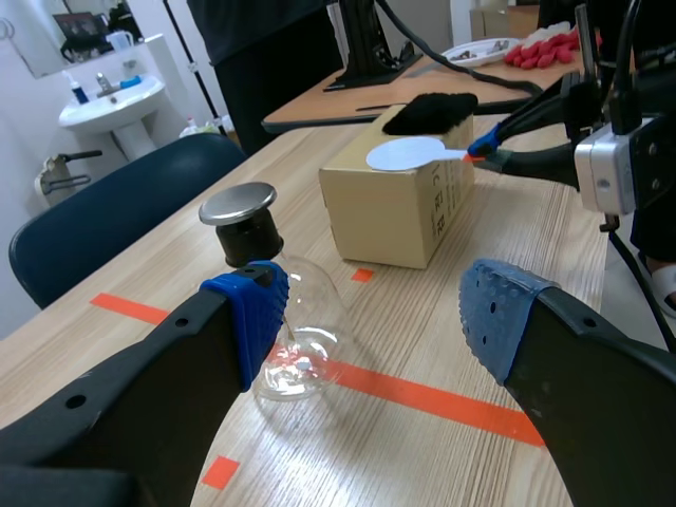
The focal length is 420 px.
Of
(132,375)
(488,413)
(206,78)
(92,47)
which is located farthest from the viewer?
(92,47)

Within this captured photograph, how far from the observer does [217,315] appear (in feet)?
0.33

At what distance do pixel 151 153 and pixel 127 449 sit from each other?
0.76 m

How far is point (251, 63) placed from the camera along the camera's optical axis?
124.6cm

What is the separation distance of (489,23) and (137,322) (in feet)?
8.50

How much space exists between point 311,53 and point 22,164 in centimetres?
170.6

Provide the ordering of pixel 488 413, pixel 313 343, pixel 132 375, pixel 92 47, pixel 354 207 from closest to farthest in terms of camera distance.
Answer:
pixel 132 375 → pixel 488 413 → pixel 313 343 → pixel 354 207 → pixel 92 47

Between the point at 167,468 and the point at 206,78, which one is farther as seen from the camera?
the point at 206,78

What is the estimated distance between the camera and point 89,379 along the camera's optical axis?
75 millimetres

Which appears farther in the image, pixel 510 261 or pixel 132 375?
pixel 510 261

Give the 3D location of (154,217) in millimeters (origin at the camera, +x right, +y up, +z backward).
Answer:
(-305, 74, -678)

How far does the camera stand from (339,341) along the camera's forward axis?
0.35 meters

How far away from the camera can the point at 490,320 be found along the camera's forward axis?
0.12 metres

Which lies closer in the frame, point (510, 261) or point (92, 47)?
point (510, 261)

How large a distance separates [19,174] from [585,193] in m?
2.45

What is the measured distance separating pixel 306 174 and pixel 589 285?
0.44 meters

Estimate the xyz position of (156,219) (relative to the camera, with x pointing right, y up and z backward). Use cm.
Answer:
(-30.2, 7.0, -67.8)

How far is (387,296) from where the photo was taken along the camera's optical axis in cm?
38.6

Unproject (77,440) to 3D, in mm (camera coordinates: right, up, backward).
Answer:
(-40, -27, -63)

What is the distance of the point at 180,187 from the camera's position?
0.72m

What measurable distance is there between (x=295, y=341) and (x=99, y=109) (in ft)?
7.57

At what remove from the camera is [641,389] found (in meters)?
0.07

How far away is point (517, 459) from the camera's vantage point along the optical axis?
9.55 inches
